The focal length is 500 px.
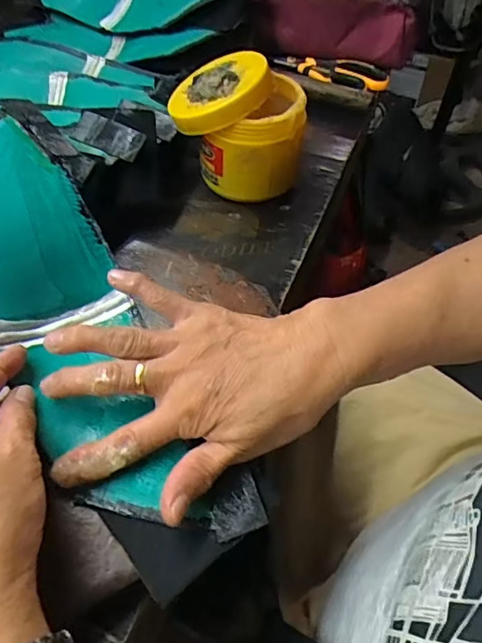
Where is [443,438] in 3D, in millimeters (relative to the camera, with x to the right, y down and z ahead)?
(170, 98, 429)

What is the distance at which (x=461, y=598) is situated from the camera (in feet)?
0.712

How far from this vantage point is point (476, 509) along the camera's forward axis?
0.777 feet

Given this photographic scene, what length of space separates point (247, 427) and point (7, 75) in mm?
504

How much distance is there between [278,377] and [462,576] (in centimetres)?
12.1

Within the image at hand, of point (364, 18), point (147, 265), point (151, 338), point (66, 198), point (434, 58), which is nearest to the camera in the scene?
point (151, 338)

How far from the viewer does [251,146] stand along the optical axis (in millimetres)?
418

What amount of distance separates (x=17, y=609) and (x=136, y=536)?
0.230ft

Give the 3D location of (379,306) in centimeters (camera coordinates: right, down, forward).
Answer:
(7.8, -0.8, 28.7)

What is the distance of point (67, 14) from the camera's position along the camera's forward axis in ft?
2.171

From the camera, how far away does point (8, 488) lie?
23.2cm

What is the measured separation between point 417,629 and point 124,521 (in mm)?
151

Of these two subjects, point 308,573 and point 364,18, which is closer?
point 308,573

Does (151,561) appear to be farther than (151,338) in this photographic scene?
No

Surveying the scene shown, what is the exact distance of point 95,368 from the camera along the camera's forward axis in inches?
11.27

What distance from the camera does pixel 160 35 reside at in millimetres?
601

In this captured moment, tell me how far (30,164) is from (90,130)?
106 millimetres

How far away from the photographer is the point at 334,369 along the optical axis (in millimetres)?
275

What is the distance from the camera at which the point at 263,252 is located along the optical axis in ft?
1.430

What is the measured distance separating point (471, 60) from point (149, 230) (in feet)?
5.298

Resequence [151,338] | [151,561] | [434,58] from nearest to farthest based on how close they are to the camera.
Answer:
[151,561]
[151,338]
[434,58]

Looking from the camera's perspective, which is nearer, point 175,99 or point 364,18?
point 175,99

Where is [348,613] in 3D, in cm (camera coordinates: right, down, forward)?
(6.5, 17.8, 31.5)
